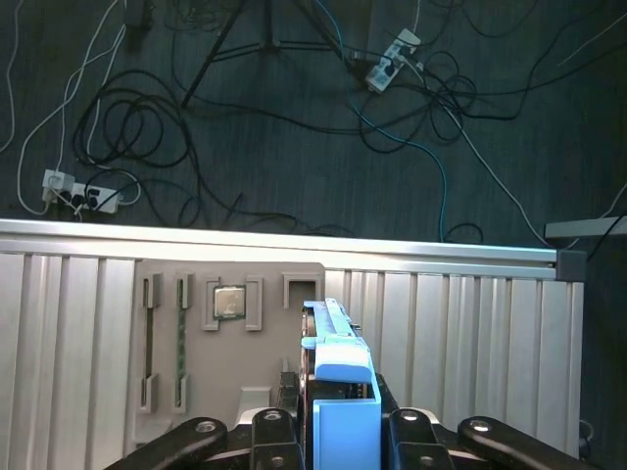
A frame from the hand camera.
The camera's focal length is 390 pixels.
Estimate the real-world distance between the grey tray located at column 236, row 376 and the disk located at column 342, row 383. Measure in centimetres. -> 33.9
Which is further into the scene, the grey tray located at column 236, row 376 or the disk located at column 342, row 383? -> grey tray
how far away is the surface at column 69, row 356 from the camera in this shot
Measure in centimetres. -> 42.8
Measure how much further back the surface at column 551, row 184 is relative to the surface at column 155, row 425. Measure in centimetres. -> 96.2
distance camera the surface at column 416, row 85
Measure in centimetres. -> 134.1
How far from the camera would you say the surface at column 261, row 94 is (centimetres)? -> 129.5
